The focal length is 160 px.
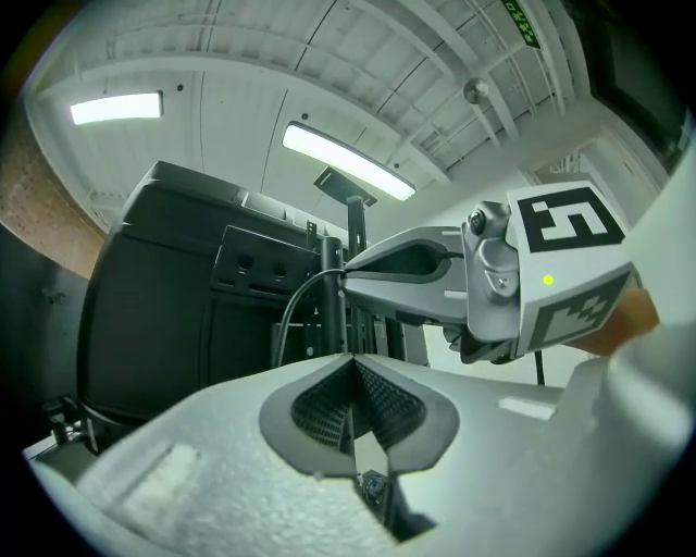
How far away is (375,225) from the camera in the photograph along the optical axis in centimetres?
240.8

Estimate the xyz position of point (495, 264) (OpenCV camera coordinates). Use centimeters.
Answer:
(8.5, -0.6, 7.8)

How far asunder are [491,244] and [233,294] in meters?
0.32

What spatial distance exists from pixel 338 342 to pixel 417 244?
0.23 meters

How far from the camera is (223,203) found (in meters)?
0.33

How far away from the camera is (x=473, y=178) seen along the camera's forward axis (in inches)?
48.77

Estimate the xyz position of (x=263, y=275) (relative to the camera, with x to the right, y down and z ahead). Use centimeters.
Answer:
(-15.4, 0.0, 27.2)

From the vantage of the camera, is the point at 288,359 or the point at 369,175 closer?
the point at 288,359

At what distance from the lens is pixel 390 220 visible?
2199mm

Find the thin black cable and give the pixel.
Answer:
(285, 318)

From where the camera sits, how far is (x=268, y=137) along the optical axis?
44.18 inches

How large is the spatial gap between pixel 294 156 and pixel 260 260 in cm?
161.2

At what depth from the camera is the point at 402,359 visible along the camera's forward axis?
39.1 centimetres

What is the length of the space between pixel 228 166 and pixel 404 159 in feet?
5.98

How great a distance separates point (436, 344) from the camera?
4.574 ft

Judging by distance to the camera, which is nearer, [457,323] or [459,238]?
[457,323]

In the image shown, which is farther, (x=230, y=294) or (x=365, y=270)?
(x=230, y=294)

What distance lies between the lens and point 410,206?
191.1 centimetres
